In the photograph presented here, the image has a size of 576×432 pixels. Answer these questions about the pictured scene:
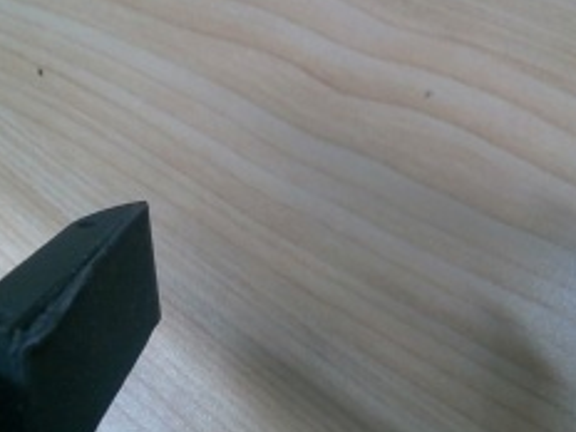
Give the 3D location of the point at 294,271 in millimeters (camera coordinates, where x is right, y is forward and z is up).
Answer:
(2, 145, -15)

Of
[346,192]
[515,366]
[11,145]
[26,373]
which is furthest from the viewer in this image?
[11,145]

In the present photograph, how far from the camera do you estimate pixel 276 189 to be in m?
0.155

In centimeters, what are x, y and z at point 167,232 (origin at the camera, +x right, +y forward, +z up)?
(-3.3, 15.5, -0.4)

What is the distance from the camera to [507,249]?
0.453 feet

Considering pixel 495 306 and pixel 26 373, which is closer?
pixel 26 373

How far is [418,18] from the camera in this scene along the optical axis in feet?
0.565

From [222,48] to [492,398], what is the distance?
0.433ft

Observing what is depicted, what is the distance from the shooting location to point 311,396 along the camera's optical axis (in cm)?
13.2

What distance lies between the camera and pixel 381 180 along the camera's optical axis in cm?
15.1

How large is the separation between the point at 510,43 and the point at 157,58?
0.377ft

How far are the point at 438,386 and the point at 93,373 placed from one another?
0.083 m

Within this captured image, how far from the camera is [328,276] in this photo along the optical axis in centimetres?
14.3

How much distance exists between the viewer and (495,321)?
5.19 inches

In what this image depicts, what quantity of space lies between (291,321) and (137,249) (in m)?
0.060

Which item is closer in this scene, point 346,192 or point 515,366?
point 515,366

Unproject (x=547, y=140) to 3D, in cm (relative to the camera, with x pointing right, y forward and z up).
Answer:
(7.5, 14.9, 2.2)

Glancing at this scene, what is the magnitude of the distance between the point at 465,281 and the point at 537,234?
0.078 ft

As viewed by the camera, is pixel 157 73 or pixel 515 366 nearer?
pixel 515 366

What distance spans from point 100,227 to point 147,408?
2.67 inches

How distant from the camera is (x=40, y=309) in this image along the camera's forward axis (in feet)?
0.221

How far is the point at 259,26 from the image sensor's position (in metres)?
0.180

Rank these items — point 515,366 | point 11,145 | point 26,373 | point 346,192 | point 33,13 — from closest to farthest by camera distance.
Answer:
point 26,373 < point 515,366 < point 346,192 < point 11,145 < point 33,13
